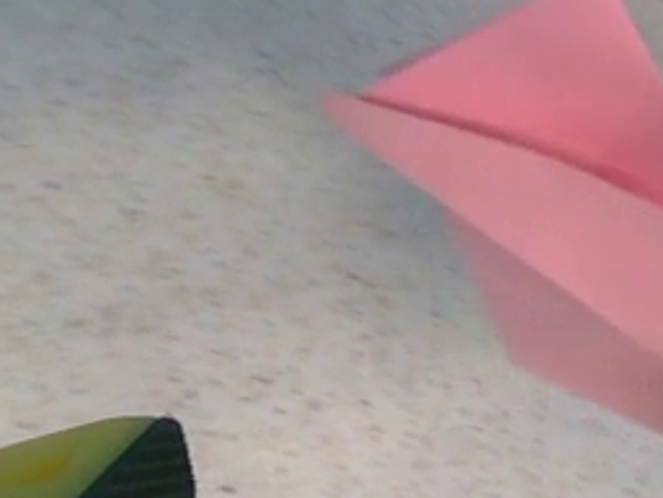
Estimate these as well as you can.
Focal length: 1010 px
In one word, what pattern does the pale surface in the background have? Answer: Speckled
Depth reading at the spot at <256, 274>? [millimeters] Digits only. Answer: 409
Which of these two is further from the camera: the spot at <168, 349>, the spot at <241, 27>? Answer: spot at <241, 27>
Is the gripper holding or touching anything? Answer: No, the gripper doesn't appear to be holding or touching anything.
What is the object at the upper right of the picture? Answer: It is a pink paper plane.
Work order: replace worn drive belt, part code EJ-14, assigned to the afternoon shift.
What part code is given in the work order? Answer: Part code EJ-14
Estimate the true distance between the paper plane at <576, 207> and the speckled bench at <73, 1>. [millimeters] Digits only. Answer: 254
In terms of depth, which comes first from the camera: the speckled bench at <73, 1> or the paper plane at <576, 207>? Answer: paper plane
